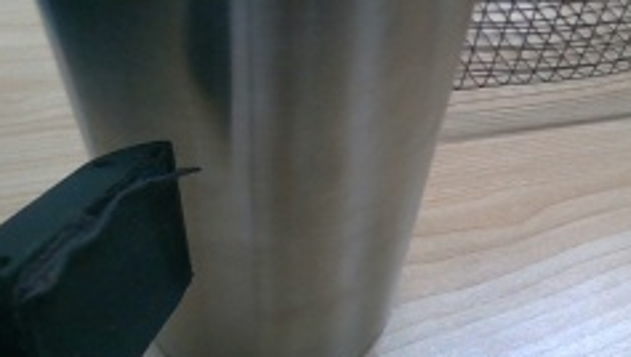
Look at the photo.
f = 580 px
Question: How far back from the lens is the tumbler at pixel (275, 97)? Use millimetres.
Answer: It's 102 millimetres away.

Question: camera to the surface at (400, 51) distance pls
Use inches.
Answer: Maybe 4.0 inches.

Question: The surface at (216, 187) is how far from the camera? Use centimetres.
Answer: Maybe 12.0 centimetres.

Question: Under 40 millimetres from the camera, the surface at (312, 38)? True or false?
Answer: false

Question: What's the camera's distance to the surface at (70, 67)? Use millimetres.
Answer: 117 millimetres.

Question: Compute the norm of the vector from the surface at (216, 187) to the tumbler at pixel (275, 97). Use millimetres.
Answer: Estimated: 27 millimetres.

